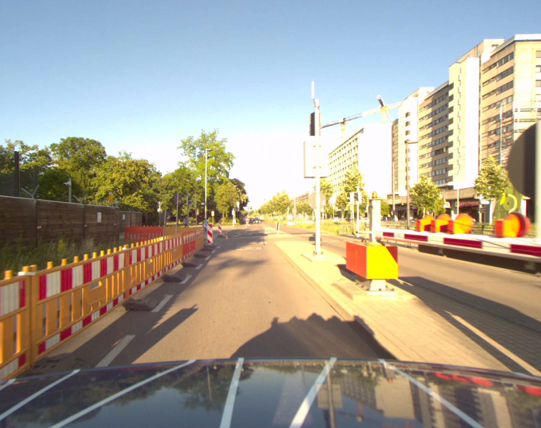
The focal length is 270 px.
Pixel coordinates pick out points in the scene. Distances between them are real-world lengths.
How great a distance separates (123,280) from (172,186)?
1788 inches

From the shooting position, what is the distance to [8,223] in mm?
6681

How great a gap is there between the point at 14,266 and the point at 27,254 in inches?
40.1

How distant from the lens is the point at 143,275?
17.6 feet

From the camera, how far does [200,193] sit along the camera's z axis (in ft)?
175

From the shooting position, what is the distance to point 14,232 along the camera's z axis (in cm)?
685

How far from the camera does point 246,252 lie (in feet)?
42.1

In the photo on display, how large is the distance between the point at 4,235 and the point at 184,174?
47513 mm

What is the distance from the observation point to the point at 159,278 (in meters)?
6.39

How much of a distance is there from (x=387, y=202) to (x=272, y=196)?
106 ft

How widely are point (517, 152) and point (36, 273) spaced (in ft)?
249

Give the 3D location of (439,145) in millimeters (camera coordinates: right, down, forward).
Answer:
(44736, -18295, 79134)

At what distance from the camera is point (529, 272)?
85.6 inches

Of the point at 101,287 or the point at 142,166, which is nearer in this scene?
the point at 101,287

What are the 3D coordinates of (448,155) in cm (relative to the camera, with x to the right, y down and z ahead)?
(4510, -1486, 7605)

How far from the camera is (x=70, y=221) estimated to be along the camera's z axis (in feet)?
30.4

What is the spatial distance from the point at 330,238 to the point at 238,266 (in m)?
11.3

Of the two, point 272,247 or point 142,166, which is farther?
point 142,166

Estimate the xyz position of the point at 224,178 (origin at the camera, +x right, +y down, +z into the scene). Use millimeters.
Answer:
(-10576, -8061, 60901)

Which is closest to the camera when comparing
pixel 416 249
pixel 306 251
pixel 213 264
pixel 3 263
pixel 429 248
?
pixel 429 248

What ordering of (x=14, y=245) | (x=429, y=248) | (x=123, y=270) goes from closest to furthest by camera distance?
(x=429, y=248)
(x=123, y=270)
(x=14, y=245)

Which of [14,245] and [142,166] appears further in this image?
[142,166]

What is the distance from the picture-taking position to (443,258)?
3.15m
